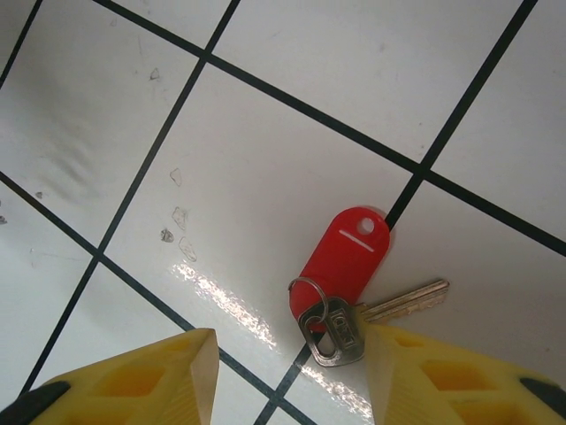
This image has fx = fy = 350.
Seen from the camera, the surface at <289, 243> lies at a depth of 13.4 centimetres.
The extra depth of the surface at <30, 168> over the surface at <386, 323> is 4.7 centimetres.
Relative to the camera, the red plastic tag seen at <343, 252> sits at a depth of 12.6 centimetres.
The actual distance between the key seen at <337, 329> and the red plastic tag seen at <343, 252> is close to 2.8 centimetres.
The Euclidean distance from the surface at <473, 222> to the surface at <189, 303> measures 11.2 centimetres.
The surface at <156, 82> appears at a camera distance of 15.3 centimetres.
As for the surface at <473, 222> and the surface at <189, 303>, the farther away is the surface at <189, 303>.
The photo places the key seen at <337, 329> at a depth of 12.5 centimetres.
